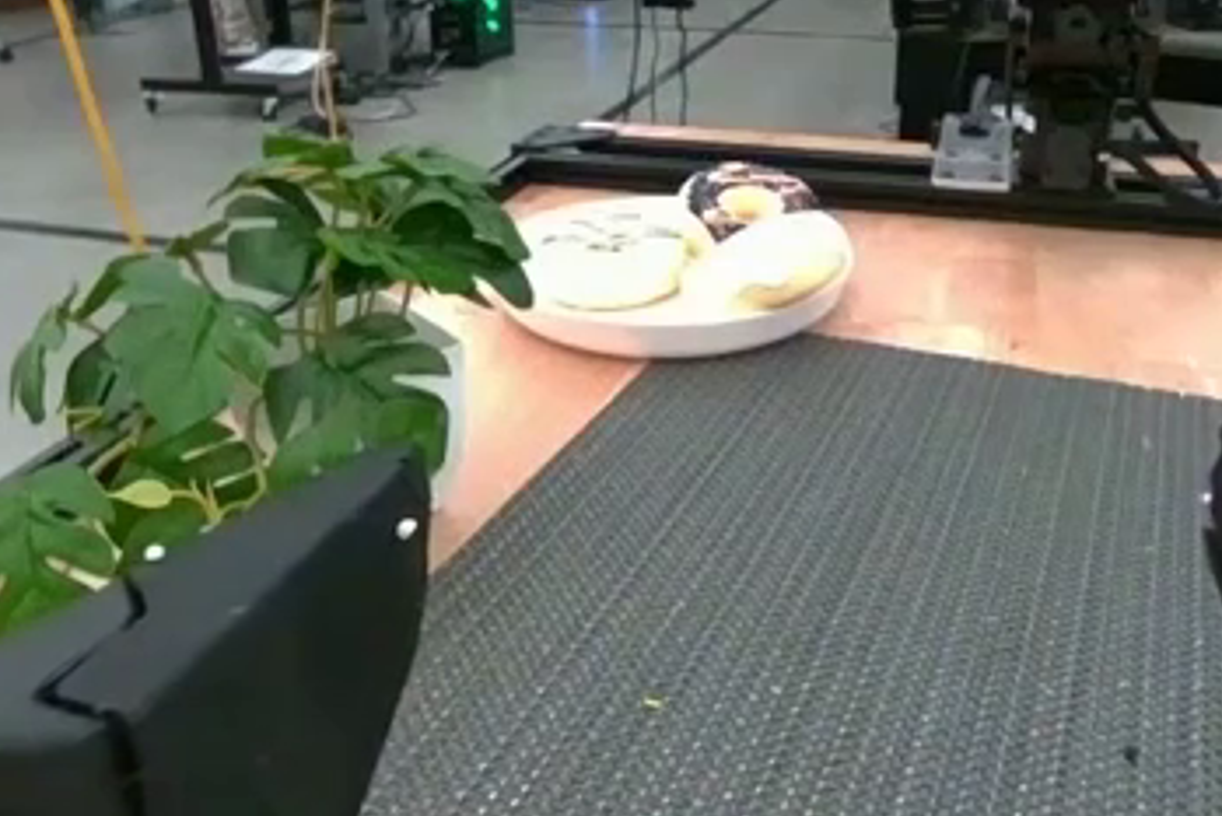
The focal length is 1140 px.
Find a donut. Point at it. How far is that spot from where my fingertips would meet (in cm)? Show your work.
Where the fingertips would meet: at (811, 463), depth ≈ 11.0 cm
Donut: at (740, 194), depth ≈ 64.7 cm
Forward = object depth − fingertip depth = 64.7 − 11.0 = 53.7 cm
Right of the fingertips ≈ 0.9 cm
Down from the fingertips ≈ -5.9 cm
Straight-line distance = √(forward² + right² + down²) = √(53.7² + 0.9² + (-5.9)²) = 54.0 cm
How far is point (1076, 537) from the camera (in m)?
0.406
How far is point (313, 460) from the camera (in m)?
0.328
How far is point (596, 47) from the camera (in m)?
5.077
